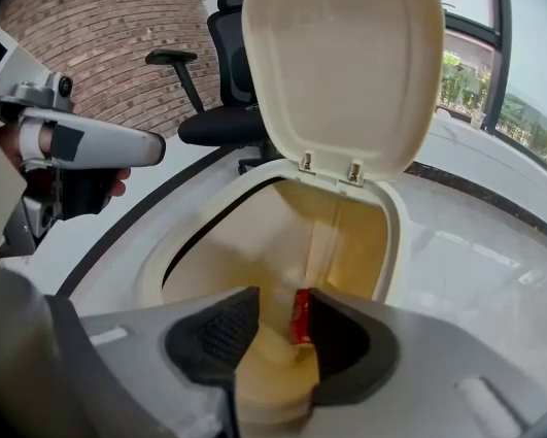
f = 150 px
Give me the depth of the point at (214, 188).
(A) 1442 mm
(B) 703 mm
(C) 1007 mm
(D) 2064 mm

(C) 1007 mm

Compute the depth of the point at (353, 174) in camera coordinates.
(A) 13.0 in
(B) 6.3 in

(B) 6.3 in

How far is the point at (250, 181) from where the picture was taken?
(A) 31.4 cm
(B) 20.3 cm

(B) 20.3 cm

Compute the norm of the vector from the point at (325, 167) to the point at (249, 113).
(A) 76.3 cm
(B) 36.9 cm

(B) 36.9 cm

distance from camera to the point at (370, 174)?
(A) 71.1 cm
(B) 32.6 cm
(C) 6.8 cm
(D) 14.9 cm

(D) 14.9 cm

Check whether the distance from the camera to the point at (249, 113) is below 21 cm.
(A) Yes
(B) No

(B) No

